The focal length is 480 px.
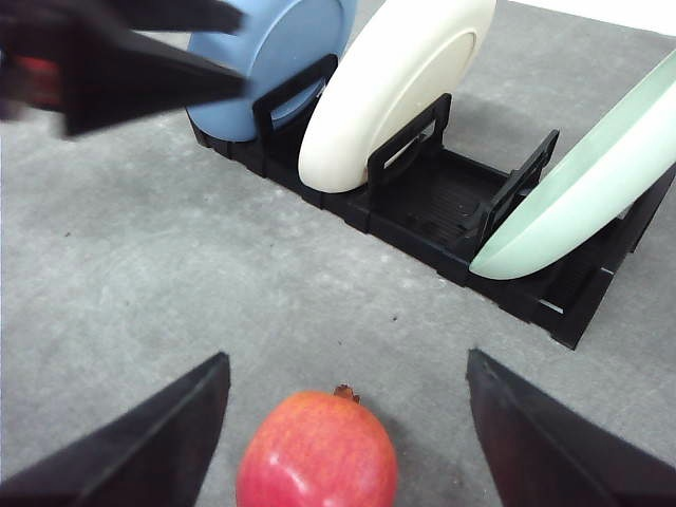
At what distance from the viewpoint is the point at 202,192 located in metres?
0.443

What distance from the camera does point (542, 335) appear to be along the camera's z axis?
0.324 m

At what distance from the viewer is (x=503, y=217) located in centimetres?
36.6

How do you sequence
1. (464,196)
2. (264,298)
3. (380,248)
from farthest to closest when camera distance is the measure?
1. (464,196)
2. (380,248)
3. (264,298)

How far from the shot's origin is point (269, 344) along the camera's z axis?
33.3 centimetres

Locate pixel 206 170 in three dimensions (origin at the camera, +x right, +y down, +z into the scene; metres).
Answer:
(-0.136, -0.079, 0.464)

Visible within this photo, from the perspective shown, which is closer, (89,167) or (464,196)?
(464,196)

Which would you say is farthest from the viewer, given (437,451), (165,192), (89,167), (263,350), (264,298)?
(89,167)

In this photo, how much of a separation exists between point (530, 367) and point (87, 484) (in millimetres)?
290

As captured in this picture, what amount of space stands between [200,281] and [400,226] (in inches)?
6.39

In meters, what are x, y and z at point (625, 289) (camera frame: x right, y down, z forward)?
(0.199, 0.027, 0.343)

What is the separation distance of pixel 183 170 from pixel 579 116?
0.397 meters

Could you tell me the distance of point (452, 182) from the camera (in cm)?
42.1

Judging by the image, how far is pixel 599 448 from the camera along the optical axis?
0.079 m

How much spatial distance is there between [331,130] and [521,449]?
0.235 meters

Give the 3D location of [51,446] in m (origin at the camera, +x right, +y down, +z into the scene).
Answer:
(-0.183, 0.120, 0.297)

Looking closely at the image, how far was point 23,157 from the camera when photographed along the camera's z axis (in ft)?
1.635

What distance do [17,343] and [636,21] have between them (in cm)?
74.2

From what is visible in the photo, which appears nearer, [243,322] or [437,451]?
[437,451]

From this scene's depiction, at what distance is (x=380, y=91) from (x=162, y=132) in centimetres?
31.7

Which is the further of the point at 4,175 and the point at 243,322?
the point at 4,175

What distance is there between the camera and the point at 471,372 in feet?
0.398

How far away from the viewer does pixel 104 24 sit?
20.5 centimetres
